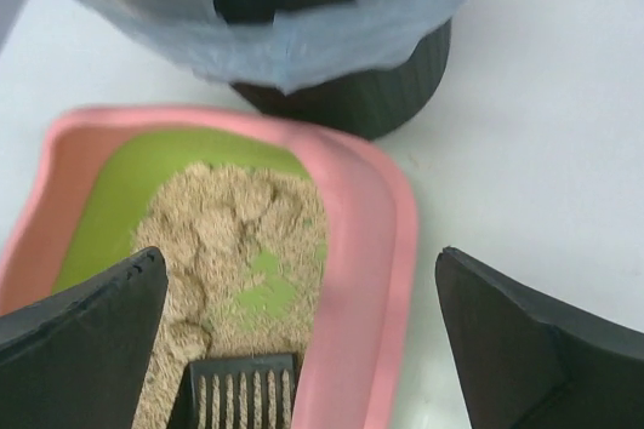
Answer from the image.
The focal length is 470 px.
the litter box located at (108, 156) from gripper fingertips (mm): 257
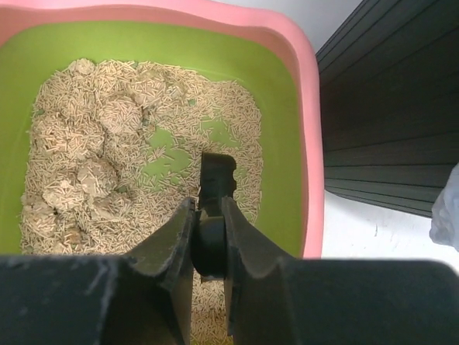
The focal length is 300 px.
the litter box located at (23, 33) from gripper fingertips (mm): 211
